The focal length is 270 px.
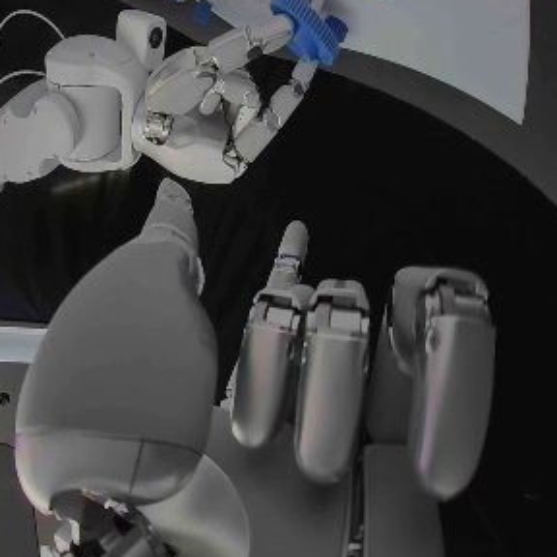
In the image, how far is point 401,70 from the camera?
23.0 centimetres

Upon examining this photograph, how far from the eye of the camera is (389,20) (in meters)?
0.15

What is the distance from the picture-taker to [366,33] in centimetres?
19.0

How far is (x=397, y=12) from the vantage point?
0.461 ft
